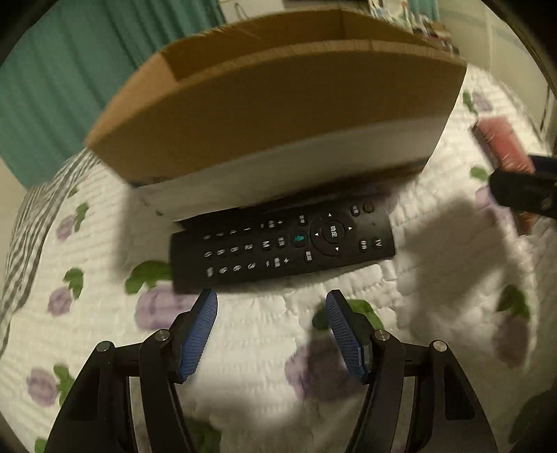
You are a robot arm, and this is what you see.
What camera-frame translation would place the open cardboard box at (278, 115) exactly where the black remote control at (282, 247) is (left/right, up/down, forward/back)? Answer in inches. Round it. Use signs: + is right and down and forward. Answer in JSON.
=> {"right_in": 0, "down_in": 2, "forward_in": 2}
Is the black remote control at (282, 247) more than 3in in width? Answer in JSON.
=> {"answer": false}
